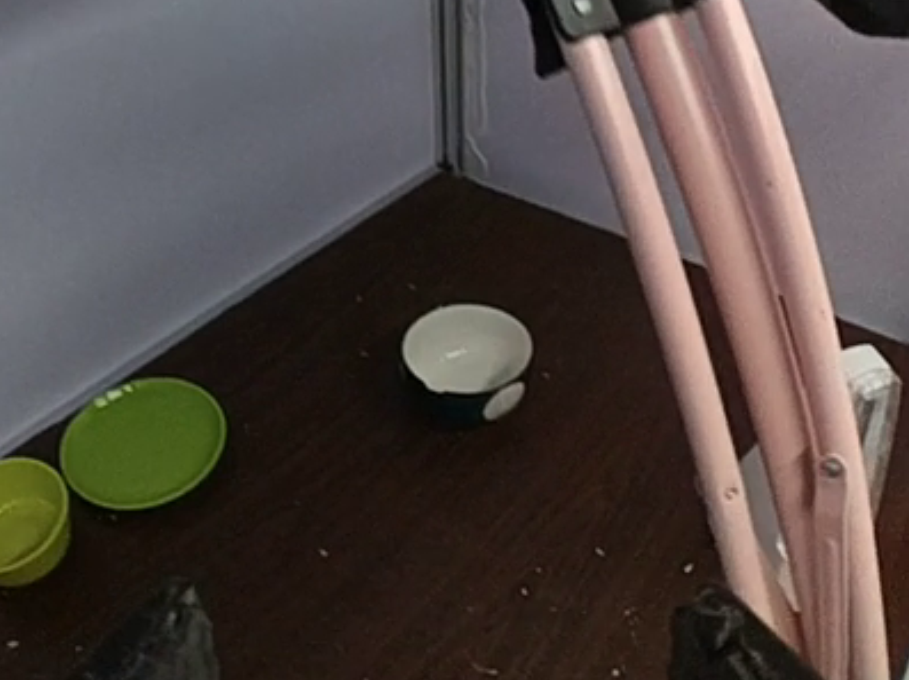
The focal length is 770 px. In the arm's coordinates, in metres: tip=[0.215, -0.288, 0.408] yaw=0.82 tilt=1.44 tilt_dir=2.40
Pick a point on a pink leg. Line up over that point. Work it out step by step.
Pink leg: pixel (742, 88)
Where the gripper would land: below the picture
Gap right in the picture ~ 0.082 m
Gap up in the picture ~ 0.138 m
Picture right, in the arm's axes = (cos(yaw), sin(yaw)) = (cos(0.82), sin(0.82)) = (0.682, 0.731)
Picture up, in the arm's axes = (-sin(yaw), cos(yaw)) = (-0.731, 0.682)
Move = gap right * picture right + gap up * picture up = 0.082 * (0.682, 0.731) + 0.138 * (-0.731, 0.682) = (-0.045, 0.154) m
Target = tip + move = (0.215, -0.288) + (-0.045, 0.154) = (0.170, -0.134) m
Distance to move = sqrt((-0.045)**2 + 0.154**2) = 0.160 m
Lined up to begin with (within 0.02 m)? 0.160 >= 0.02, so no
